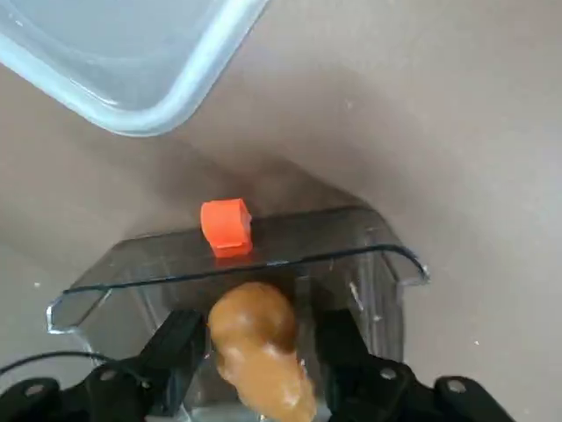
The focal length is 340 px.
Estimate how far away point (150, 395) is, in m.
0.09
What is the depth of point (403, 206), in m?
0.15
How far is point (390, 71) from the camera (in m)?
0.12
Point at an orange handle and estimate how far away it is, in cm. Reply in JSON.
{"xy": [226, 226], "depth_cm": 12.0}
